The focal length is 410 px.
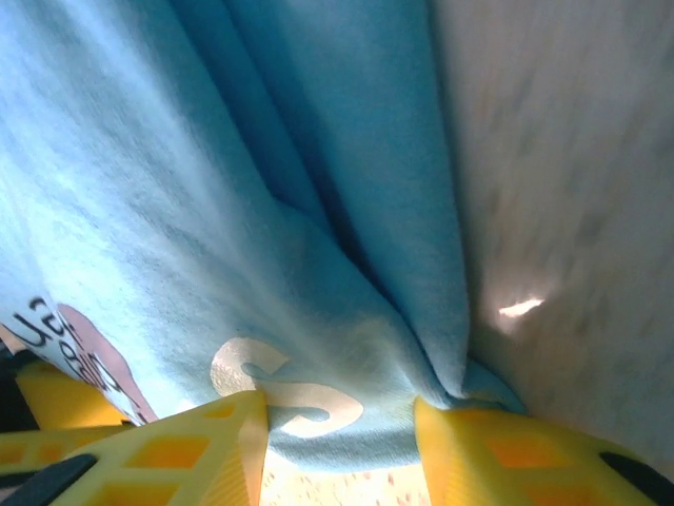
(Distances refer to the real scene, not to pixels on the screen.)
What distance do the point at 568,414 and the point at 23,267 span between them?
136 millimetres

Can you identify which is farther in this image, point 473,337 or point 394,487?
point 394,487

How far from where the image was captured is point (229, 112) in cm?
6.6

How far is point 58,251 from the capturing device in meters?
0.097

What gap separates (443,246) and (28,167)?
88 millimetres

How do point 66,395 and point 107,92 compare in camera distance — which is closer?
point 107,92

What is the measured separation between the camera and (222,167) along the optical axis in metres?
0.068

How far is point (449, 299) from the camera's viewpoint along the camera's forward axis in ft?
0.230

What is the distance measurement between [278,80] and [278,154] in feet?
0.038

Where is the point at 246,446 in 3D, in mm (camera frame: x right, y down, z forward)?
(-17, 35, 77)

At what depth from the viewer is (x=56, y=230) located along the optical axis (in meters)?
0.094

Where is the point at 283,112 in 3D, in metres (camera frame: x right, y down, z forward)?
(-0.009, -0.024, 0.067)

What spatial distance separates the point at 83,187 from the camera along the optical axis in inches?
3.33

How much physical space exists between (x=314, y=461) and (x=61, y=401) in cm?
13.1

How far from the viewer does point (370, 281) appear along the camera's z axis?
76mm

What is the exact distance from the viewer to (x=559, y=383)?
0.232 ft

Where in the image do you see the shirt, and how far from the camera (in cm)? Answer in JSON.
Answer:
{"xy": [316, 263], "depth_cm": 7.4}
